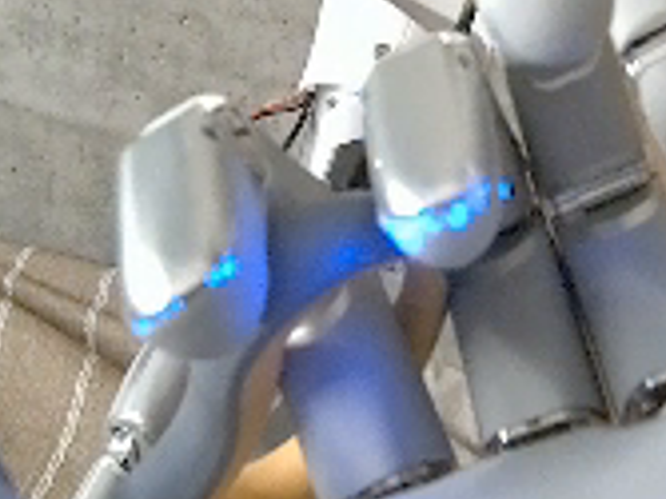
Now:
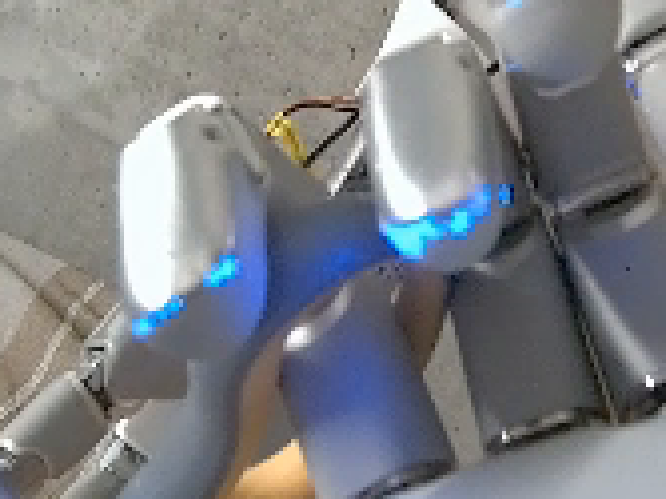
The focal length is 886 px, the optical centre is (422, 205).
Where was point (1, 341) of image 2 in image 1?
out of view
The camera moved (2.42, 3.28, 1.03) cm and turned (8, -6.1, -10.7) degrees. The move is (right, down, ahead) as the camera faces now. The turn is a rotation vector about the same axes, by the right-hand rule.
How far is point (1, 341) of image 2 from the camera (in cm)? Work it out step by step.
In image 1: out of view, so can't triangulate
Depth by eye ≈ 98.4 cm
